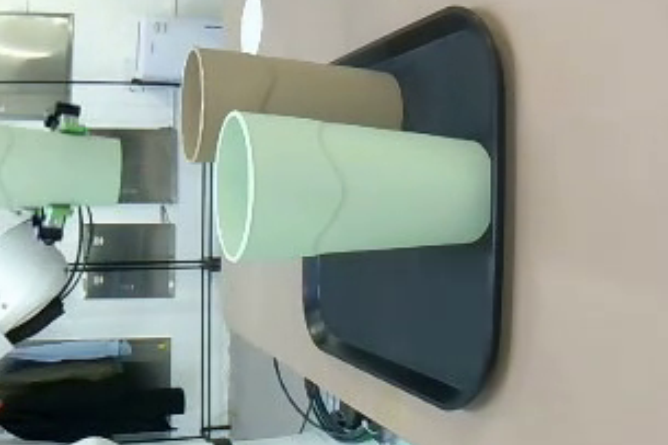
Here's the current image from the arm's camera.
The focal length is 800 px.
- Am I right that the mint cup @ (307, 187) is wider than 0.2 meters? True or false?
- False
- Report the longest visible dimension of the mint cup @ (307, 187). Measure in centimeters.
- 17.1 centimeters
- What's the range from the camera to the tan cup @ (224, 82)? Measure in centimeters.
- 53.8 centimeters
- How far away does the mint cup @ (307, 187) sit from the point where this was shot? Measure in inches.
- 16.7 inches
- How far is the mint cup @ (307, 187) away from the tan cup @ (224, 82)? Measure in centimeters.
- 15.4 centimeters
